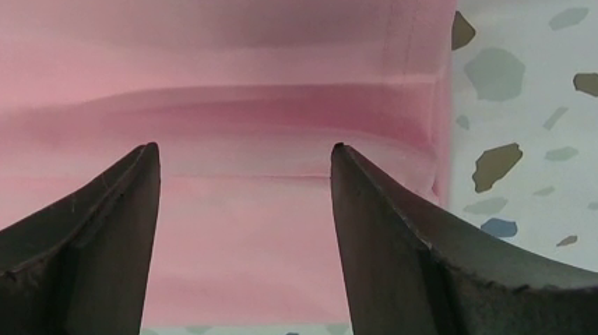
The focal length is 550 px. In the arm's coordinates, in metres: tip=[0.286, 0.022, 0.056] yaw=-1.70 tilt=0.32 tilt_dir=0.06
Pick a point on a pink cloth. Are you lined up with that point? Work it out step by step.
Pink cloth: at (245, 13)
Where the gripper would land: (253, 72)
Gap right in the picture ≈ -0.003 m
Gap up in the picture ≈ 0.023 m
Picture right, in the arm's axes = (cos(yaw), sin(yaw)) = (cos(-1.70), sin(-1.70)) = (-0.129, -0.992)
Picture up, in the arm's axes = (-sin(yaw), cos(yaw)) = (0.992, -0.129)
Move = gap right × picture right + gap up × picture up = -0.003 × (-0.129, -0.992) + 0.023 × (0.992, -0.129) = (0.023, 0.000) m
Target = tip + move = (0.286, 0.022) + (0.023, 0.000) = (0.309, 0.022) m
Length of the move = √(0.023² + 0.000²) = 0.023 m
Lined up (within 0.02 m)? 0.023 ≥ 0.02, so no
